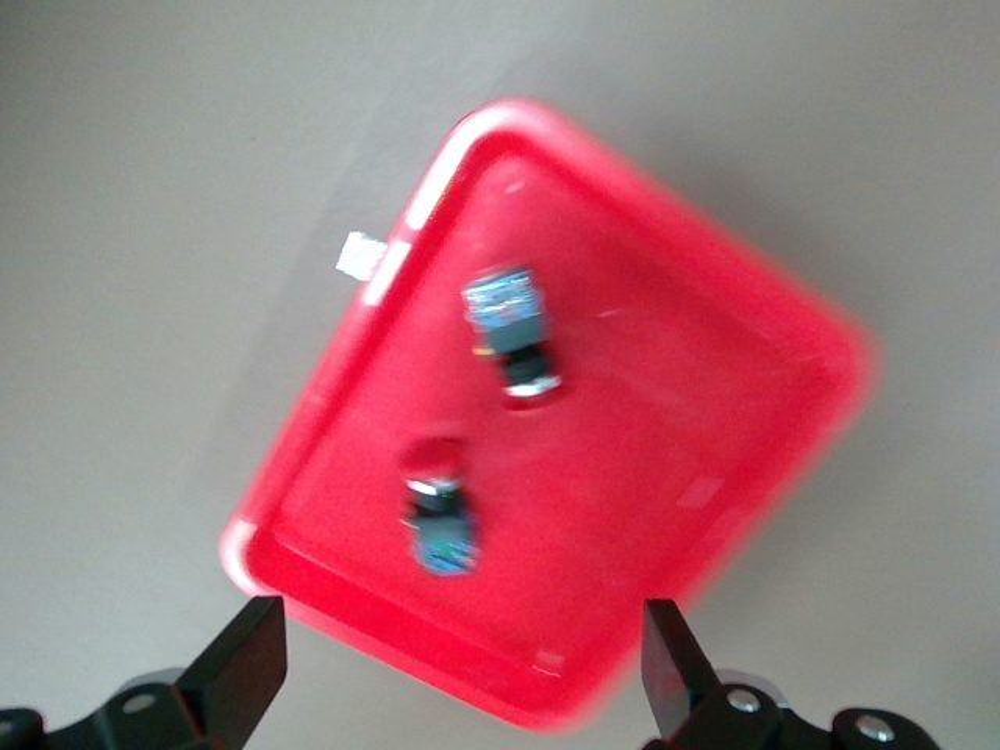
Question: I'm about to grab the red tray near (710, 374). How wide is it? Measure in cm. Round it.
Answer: ~27 cm

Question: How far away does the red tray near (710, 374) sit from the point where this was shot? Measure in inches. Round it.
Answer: ~14 in

